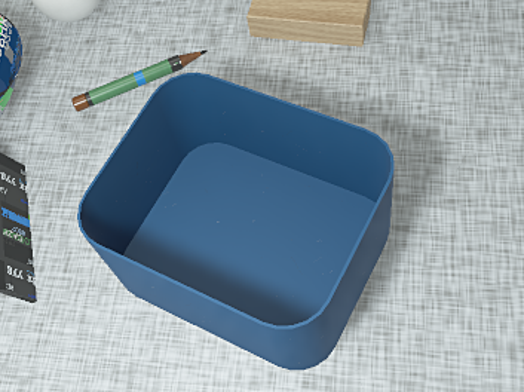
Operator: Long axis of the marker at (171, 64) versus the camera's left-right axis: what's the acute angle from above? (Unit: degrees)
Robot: 22°
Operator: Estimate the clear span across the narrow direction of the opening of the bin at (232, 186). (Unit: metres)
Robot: 0.147 m
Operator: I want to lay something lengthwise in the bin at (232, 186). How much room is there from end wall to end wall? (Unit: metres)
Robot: 0.180 m
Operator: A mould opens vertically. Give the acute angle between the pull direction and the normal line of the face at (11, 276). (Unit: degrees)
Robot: 69°
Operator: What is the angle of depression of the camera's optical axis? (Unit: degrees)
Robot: 60°
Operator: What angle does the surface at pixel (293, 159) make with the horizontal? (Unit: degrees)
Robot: 90°
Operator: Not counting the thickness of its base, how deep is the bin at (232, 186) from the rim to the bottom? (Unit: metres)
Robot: 0.090 m
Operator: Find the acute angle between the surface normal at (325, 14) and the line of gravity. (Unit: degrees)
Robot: 1°
